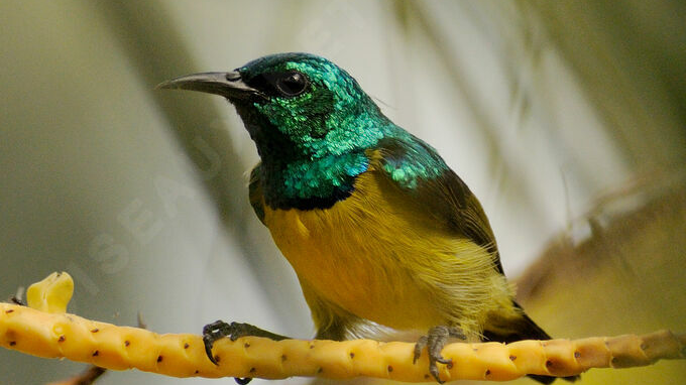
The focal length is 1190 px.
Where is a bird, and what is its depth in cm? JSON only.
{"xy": [363, 214], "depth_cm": 21.1}
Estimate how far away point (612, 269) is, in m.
0.20
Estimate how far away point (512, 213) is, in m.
0.21
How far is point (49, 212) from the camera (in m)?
0.24
